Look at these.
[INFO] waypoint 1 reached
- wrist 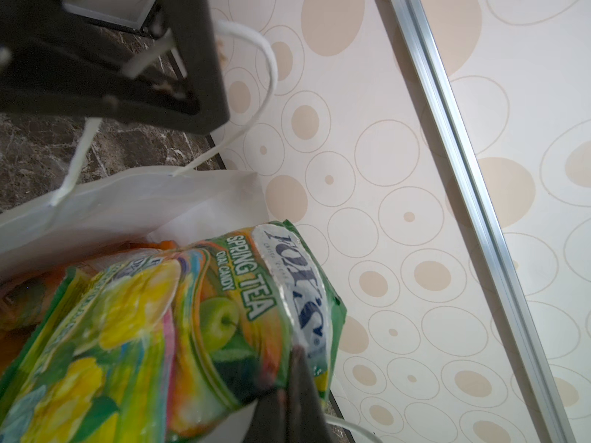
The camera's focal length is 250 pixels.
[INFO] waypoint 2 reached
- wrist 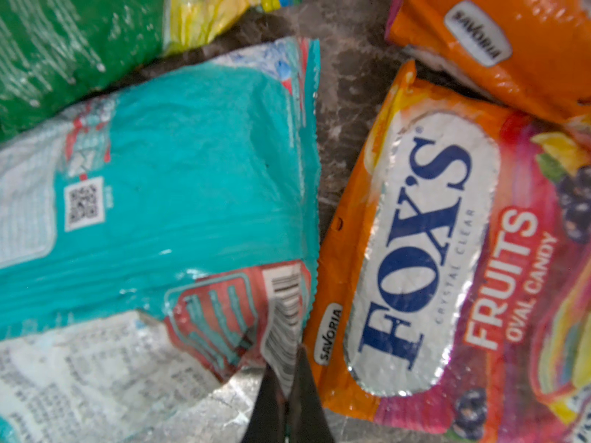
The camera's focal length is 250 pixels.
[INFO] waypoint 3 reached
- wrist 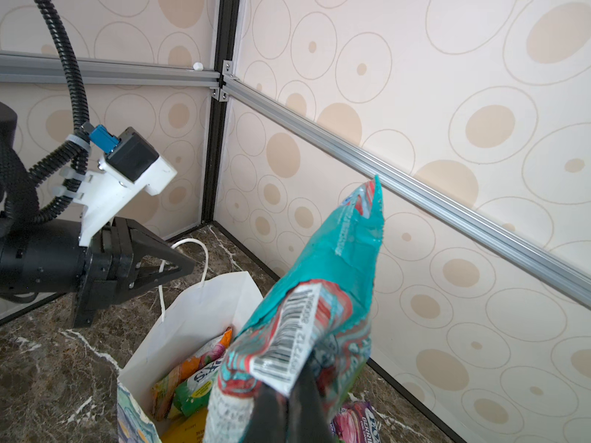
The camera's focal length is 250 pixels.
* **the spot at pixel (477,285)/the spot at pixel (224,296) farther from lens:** spot at pixel (477,285)
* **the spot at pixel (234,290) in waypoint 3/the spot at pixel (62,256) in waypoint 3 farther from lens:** spot at pixel (234,290) in waypoint 3
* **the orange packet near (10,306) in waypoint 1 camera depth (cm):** 18.7
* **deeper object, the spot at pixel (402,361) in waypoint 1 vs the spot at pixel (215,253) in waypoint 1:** spot at pixel (402,361) in waypoint 1
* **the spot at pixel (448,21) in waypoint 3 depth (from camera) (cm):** 36.9
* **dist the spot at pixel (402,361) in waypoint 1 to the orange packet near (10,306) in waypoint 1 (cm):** 62.5
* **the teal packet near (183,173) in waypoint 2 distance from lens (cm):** 6.8
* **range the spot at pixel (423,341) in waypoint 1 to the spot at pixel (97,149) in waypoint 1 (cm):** 66.3
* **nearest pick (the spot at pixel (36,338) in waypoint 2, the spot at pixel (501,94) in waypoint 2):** spot at pixel (36,338) in waypoint 2
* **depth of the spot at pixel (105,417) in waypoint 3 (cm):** 41.5
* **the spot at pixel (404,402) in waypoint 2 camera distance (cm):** 9.1
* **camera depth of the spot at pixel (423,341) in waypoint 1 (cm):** 51.1
